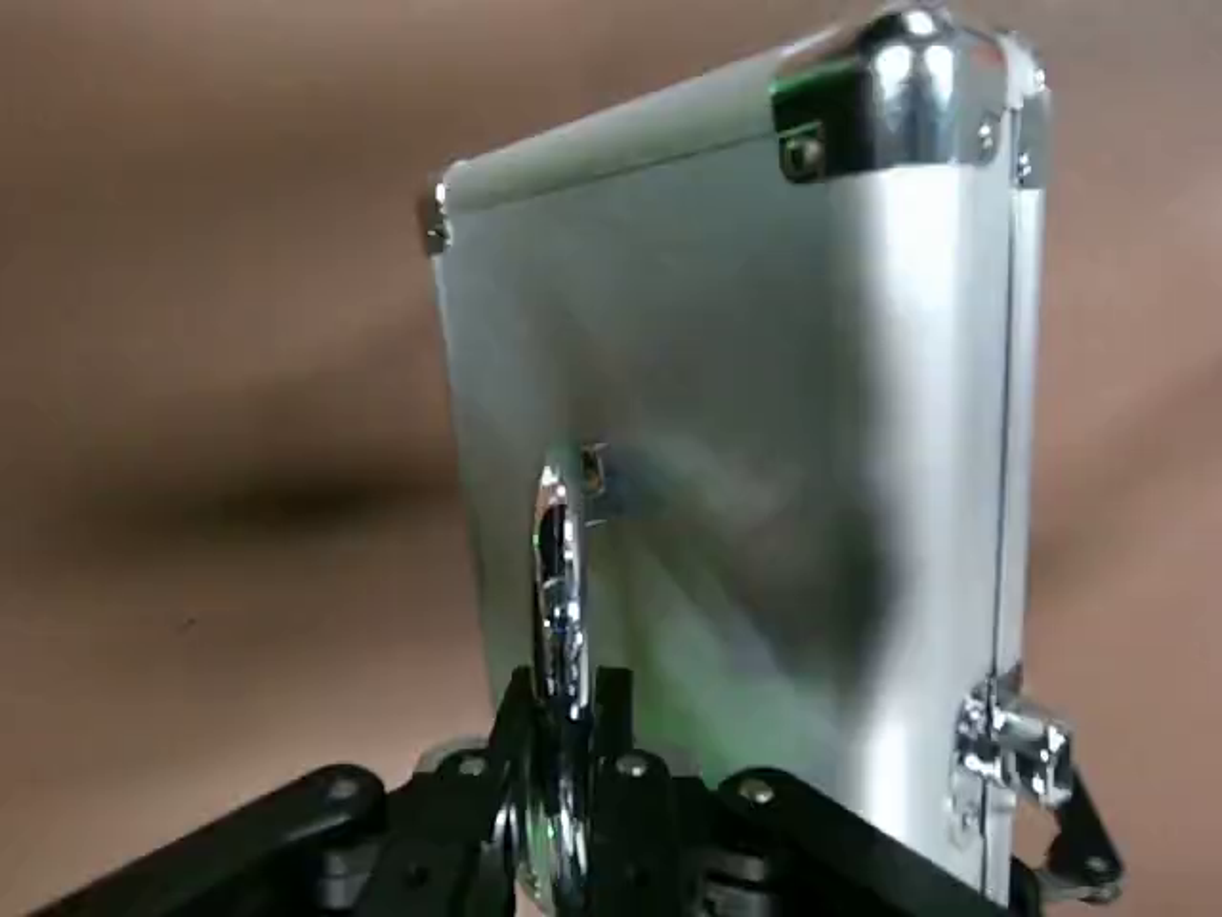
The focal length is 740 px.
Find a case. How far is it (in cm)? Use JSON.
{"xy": [739, 297], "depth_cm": 13.7}
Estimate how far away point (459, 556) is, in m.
0.392
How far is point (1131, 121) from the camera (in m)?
0.365
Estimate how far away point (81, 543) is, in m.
0.371
